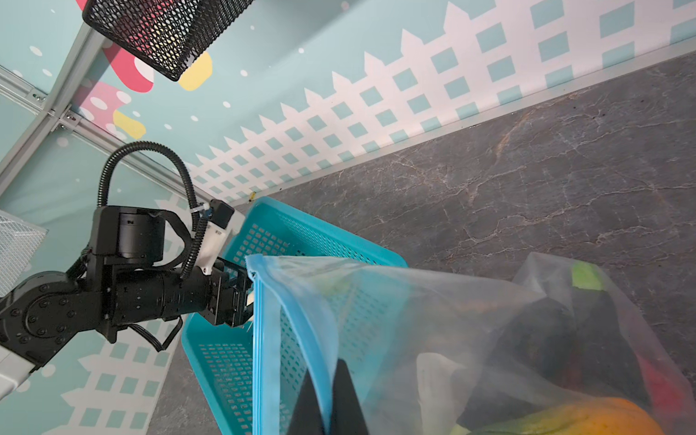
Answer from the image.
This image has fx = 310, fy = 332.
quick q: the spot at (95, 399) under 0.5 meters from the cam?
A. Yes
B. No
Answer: B
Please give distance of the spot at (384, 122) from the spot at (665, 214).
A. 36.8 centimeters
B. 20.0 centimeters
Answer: A
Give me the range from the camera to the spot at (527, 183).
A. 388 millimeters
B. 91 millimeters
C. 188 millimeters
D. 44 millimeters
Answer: A
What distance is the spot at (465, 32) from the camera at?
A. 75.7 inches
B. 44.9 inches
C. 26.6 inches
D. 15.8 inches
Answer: D
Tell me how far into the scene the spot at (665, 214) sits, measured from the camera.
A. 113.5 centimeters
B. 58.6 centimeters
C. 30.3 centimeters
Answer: C
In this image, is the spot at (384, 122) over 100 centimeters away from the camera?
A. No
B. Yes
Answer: A
